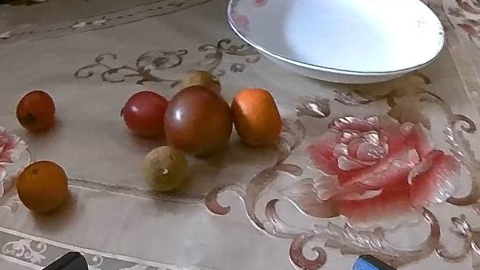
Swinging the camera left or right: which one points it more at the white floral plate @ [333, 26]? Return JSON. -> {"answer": "right"}
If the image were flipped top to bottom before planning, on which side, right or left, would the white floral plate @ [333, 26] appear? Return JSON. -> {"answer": "right"}
